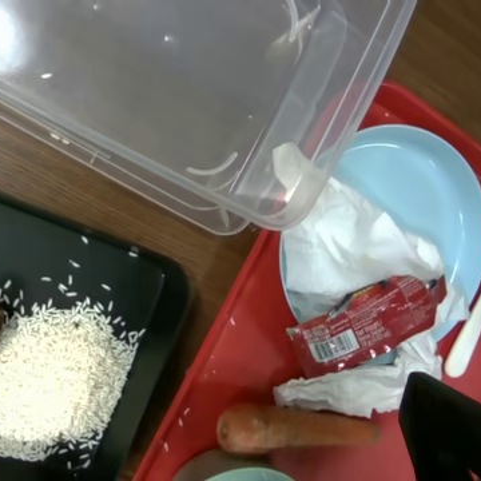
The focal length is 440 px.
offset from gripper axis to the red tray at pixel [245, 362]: Right: 4.0 cm and down: 16.0 cm.
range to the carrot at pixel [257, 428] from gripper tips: 23.8 cm.
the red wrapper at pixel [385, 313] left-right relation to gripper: Right.
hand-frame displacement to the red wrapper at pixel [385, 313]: Right: 13.6 cm, down: 10.8 cm and forward: 18.3 cm.
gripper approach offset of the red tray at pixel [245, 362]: 19.0 cm.
